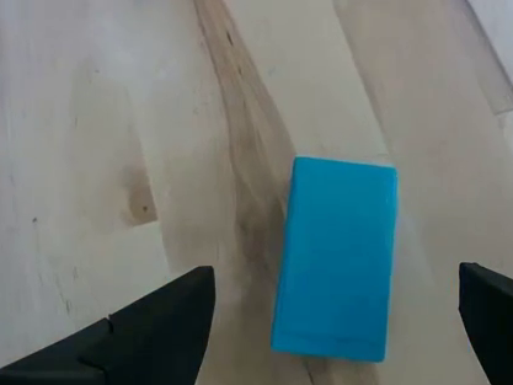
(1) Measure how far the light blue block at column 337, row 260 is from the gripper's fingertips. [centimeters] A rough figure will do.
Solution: 2 cm from the fingertips.
